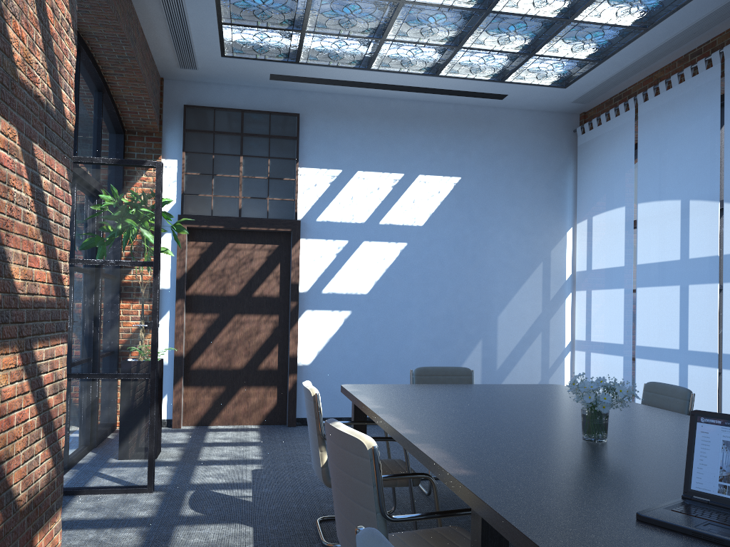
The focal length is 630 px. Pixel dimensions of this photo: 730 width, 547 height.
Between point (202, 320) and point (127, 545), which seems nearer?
point (127, 545)

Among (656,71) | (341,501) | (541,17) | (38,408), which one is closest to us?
(341,501)

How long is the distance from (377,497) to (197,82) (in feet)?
20.9

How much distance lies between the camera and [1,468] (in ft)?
8.80

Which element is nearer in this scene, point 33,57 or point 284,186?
point 33,57

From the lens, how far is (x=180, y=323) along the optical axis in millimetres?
7181

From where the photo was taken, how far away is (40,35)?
3.04 m

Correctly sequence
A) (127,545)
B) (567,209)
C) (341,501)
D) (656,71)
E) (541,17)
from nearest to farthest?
(341,501)
(127,545)
(541,17)
(656,71)
(567,209)

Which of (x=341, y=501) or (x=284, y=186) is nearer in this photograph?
(x=341, y=501)

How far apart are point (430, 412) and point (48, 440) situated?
2.05 metres

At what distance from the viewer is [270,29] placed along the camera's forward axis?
5.94 m

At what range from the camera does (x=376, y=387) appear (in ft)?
15.4

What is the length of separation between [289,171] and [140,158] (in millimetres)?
1684

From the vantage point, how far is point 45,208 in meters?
3.19

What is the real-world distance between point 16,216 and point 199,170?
4.66m

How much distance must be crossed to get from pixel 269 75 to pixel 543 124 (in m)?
3.54

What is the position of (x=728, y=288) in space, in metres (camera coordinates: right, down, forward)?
(3.17, -0.09, 5.50)

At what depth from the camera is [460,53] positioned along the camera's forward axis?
6409 millimetres

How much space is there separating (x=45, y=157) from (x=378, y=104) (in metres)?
5.18

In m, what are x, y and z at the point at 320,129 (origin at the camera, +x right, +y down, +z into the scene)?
(-0.54, -2.04, 7.60)

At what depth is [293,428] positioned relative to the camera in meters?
7.32

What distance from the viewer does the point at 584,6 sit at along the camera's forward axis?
5370 mm

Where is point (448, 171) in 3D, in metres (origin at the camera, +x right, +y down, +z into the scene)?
(1.04, -1.59, 7.88)
